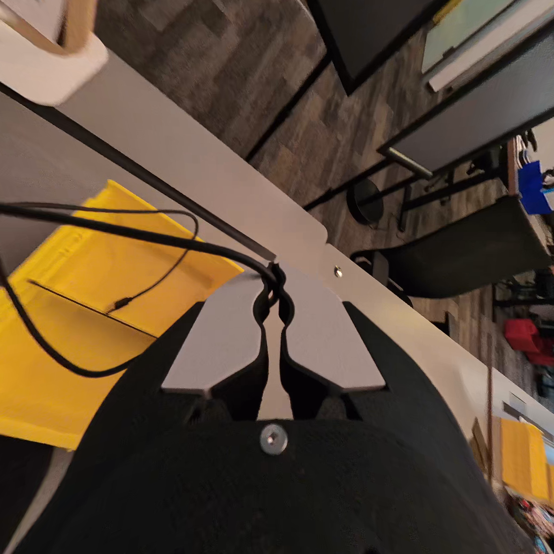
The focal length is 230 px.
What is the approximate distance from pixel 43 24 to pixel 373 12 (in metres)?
0.60

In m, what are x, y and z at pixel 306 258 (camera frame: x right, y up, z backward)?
(0.074, 0.045, -0.585)

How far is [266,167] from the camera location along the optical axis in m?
1.45

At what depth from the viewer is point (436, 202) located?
2710mm

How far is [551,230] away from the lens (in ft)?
6.37

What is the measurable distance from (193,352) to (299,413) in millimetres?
520

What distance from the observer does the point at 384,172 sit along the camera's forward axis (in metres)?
2.19

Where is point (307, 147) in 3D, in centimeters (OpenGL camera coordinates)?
(21.7, 93.2, -167.3)

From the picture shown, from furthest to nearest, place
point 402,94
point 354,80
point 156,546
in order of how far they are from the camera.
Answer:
1. point 402,94
2. point 354,80
3. point 156,546

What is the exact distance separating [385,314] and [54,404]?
0.82 metres

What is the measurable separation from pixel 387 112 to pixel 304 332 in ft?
10.09

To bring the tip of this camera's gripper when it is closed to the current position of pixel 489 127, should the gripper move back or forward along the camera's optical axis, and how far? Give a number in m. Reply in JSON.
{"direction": "forward", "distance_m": 0.368}

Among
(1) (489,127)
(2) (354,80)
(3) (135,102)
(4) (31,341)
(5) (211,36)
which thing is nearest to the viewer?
(4) (31,341)

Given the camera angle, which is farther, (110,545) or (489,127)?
(489,127)

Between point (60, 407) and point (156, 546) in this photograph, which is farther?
point (60, 407)

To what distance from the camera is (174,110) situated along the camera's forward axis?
1.476 ft

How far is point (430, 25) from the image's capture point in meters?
3.43

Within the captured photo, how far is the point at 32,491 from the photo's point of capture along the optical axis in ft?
0.91

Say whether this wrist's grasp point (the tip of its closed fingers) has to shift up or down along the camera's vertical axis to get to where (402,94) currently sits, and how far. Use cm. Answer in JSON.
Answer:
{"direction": "up", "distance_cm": 207.4}

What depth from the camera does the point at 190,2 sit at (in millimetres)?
1323

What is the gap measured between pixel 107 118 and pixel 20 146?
12.7 cm

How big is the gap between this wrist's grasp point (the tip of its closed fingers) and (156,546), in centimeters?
12.0

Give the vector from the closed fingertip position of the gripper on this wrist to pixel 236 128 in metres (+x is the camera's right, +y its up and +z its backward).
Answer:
(-0.239, 0.867, -1.225)

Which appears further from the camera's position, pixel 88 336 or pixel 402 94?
pixel 402 94

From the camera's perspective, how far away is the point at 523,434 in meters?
1.07

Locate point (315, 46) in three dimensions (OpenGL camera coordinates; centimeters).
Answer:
(31.3, 187.1, -189.0)

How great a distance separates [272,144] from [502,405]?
1949 mm
